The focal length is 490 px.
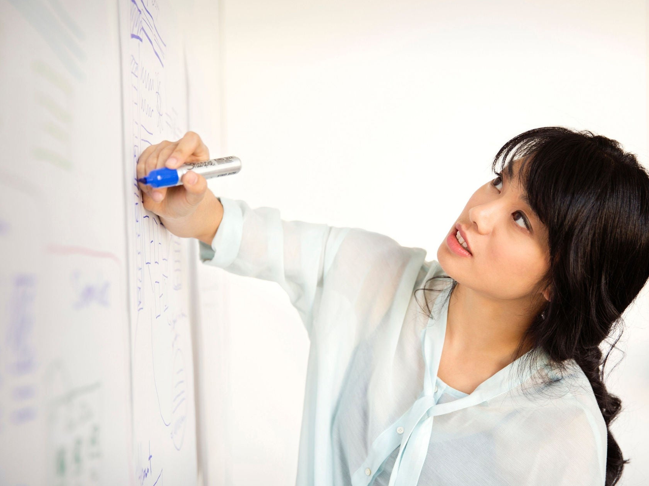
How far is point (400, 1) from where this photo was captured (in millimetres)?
1676

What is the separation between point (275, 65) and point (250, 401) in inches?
45.1

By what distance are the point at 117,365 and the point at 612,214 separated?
2.38 ft

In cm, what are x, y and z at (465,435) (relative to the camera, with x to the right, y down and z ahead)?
(25, 34, 85)

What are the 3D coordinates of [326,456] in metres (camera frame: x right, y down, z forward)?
(0.00, 0.39, 0.91)

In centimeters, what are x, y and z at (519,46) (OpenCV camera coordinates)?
(69, -70, 173)

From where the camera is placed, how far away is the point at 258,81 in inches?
64.9

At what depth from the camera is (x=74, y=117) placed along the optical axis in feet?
1.38

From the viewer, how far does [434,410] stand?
2.80 ft

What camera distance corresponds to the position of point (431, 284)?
3.18ft

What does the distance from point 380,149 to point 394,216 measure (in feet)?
0.79

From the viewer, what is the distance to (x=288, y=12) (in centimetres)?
165

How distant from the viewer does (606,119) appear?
5.77 feet

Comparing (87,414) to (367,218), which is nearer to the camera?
(87,414)

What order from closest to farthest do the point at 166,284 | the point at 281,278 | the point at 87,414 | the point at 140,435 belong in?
the point at 87,414
the point at 140,435
the point at 166,284
the point at 281,278

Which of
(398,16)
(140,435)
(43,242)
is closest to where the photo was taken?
(43,242)

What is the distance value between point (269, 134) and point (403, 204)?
0.52 metres

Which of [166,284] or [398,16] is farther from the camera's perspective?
[398,16]

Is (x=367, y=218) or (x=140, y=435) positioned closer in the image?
(x=140, y=435)

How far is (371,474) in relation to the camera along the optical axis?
2.89ft

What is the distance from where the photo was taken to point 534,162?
30.9 inches

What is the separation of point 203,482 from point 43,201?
94 cm

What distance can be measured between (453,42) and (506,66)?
211mm
